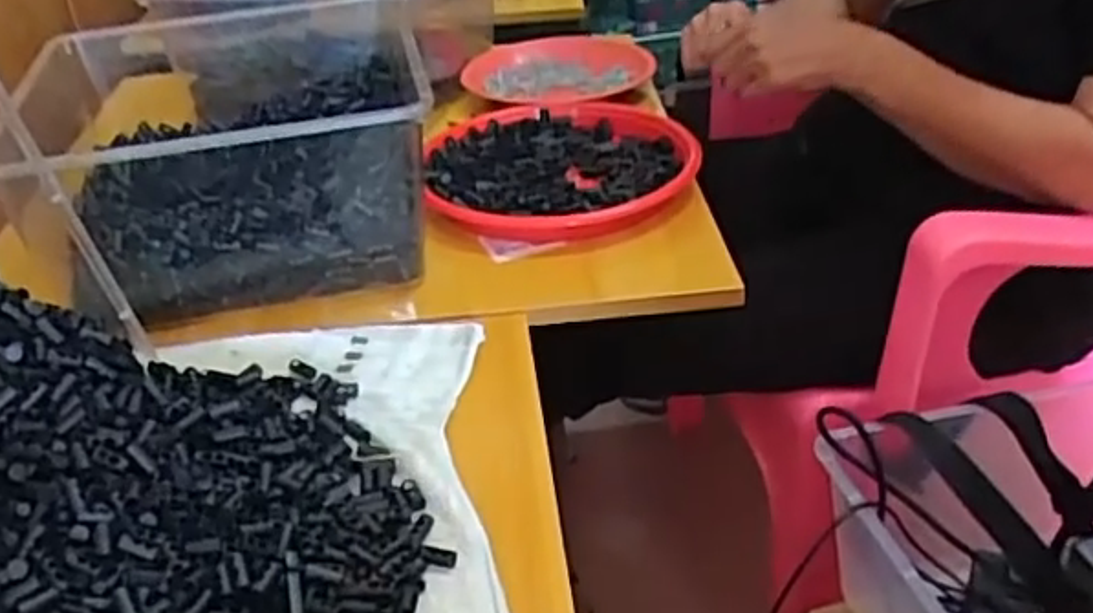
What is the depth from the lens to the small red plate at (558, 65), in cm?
114.0
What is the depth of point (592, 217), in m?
0.898
